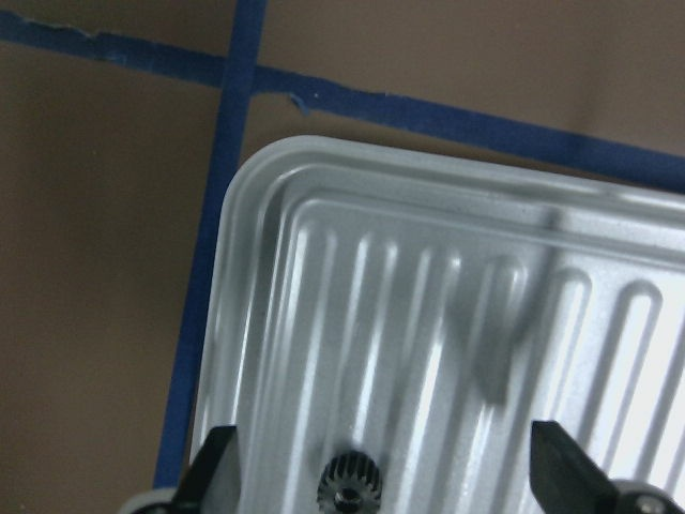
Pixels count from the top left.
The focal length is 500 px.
Does the robot need to move its hand up or down, as its camera sees things, to point at the small black toothed bearing gear seen at x=350, y=486?
down
Report the depth value at the small black toothed bearing gear seen at x=350, y=486. (in inches) Round it.
7 in
